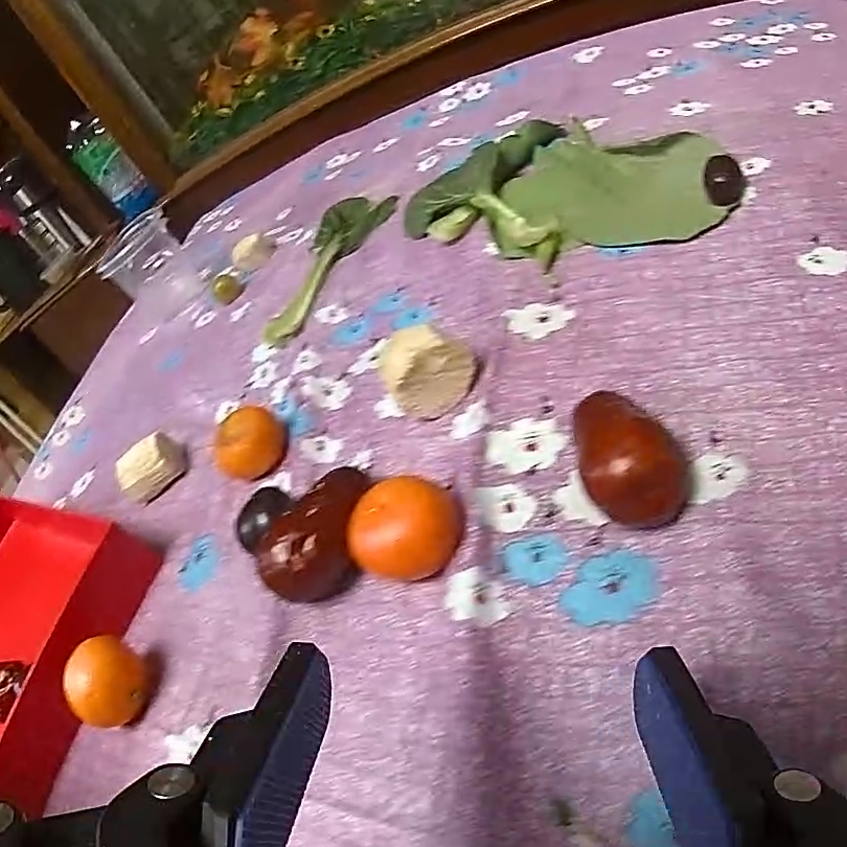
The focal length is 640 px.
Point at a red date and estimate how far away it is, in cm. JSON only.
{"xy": [626, 458], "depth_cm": 16.2}
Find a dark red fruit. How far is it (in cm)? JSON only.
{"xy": [305, 547], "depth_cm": 19.9}
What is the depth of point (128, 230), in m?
0.489
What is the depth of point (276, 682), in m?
0.101
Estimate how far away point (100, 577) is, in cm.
25.1
